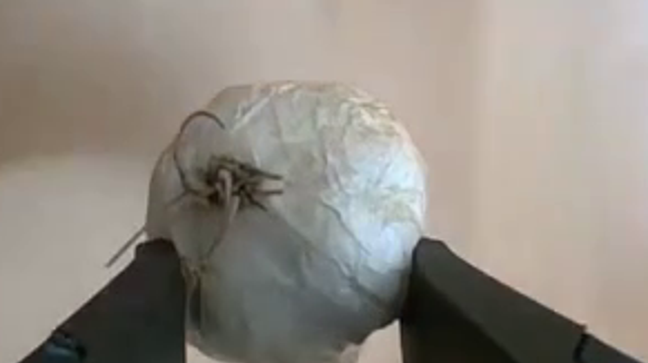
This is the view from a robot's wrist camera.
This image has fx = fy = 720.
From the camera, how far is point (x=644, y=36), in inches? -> 9.2 in.
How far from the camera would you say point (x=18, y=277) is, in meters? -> 0.160 m.
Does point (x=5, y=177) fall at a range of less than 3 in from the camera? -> No.
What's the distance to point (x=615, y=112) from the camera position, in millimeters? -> 237 mm.
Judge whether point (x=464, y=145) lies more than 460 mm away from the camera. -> No.
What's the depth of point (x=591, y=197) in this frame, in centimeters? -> 24.1 cm.
